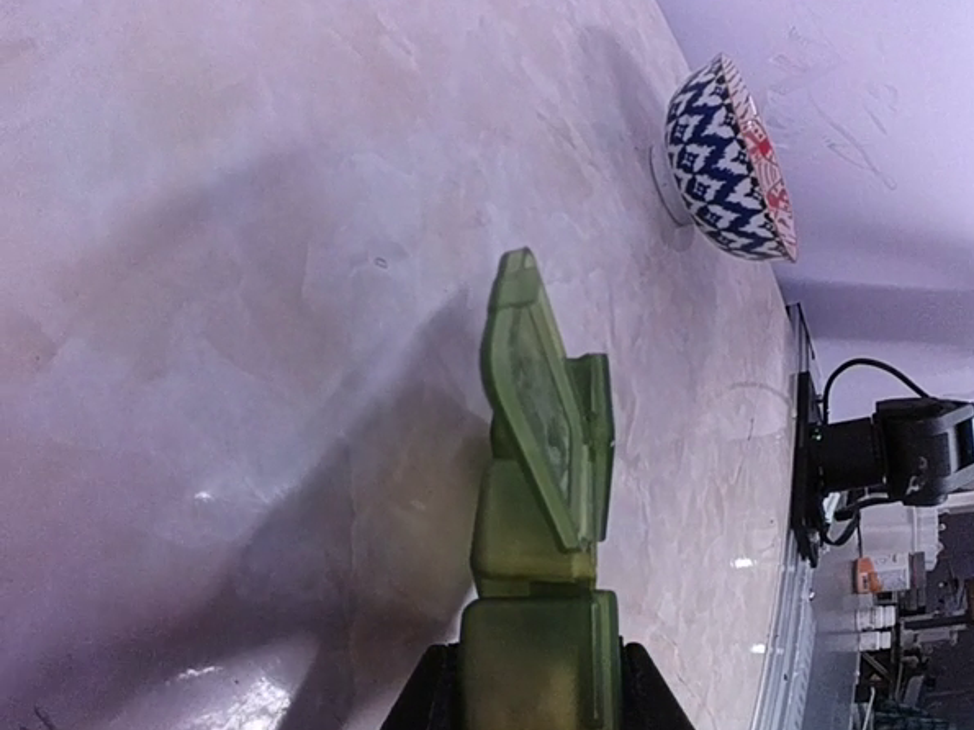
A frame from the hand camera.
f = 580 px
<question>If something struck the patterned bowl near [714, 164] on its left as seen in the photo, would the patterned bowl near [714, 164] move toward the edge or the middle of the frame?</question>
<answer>the edge</answer>
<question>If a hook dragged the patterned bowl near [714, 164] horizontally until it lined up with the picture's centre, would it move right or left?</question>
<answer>left</answer>
